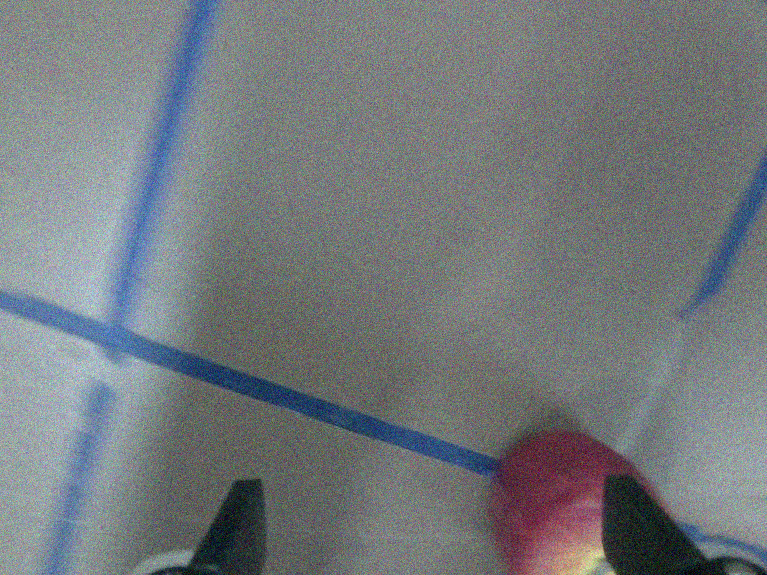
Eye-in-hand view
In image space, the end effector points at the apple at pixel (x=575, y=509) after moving down.
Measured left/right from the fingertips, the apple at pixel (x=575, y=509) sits 64 millimeters right.
